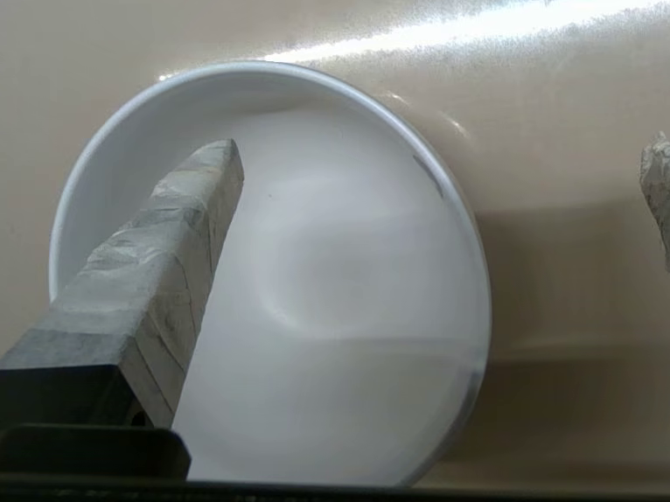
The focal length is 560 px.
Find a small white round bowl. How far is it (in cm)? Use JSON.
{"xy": [334, 376], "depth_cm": 17.3}
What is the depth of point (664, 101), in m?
0.169
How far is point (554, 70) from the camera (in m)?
0.175
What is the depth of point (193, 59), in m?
0.202
